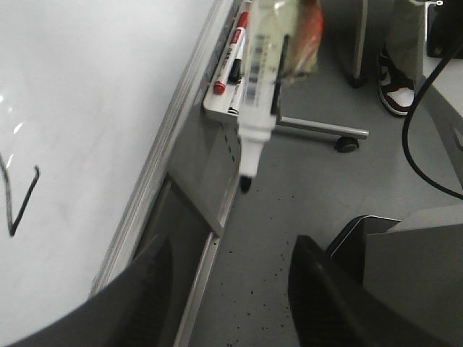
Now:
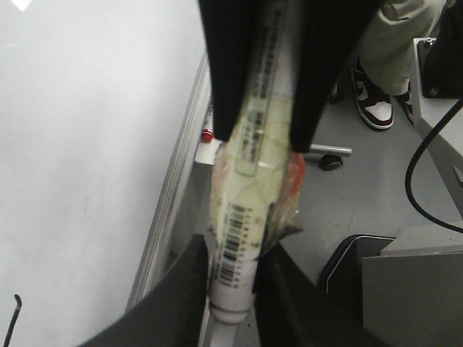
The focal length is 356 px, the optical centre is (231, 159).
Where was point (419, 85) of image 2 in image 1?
[424, 45]
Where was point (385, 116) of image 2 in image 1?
[406, 102]
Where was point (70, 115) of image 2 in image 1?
[90, 24]
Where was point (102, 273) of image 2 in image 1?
[110, 167]
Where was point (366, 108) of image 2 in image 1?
[388, 94]
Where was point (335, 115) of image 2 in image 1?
[356, 99]
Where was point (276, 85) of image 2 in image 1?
moved
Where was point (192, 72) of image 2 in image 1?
[204, 8]
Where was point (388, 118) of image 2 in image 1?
[410, 104]
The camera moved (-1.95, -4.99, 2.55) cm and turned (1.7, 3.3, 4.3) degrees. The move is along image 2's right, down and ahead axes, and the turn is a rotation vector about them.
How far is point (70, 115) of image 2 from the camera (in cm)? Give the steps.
In image 1: (90, 24)
Lens distortion: small
Corrected for the turn = (90, 24) rotated by (-1.7, -3.3, -4.3) degrees = (58, 44)
Parallax in y = 44 - 115 = -71 px
Pixels from centre = 44 - 159 = -115 px
Depth = (focal length · move down - pixels from centre · move ahead) / parallax = (356 · (-4.99) - (-115) · 2.55) / (-71) = (-1776.44 - (-293.25)) / (-71) = -1483.19 / (-71) = 20.9 cm
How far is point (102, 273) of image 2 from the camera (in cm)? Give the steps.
In image 1: (110, 167)
Lens distortion: small
Corrected for the turn = (110, 167) rotated by (-1.7, -3.3, -4.3) degrees = (88, 188)
Parallax in y = 188 - 273 = -85 px
Pixels from centre = 188 - 159 = 29 px
Depth = (focal length · move down - pixels from centre · move ahead) / parallax = (356 · (-4.99) - 29 · 2.55) / (-85) = (-1776.44 - 73.95) / (-85) = -1850.39 / (-85) = 21.8 cm
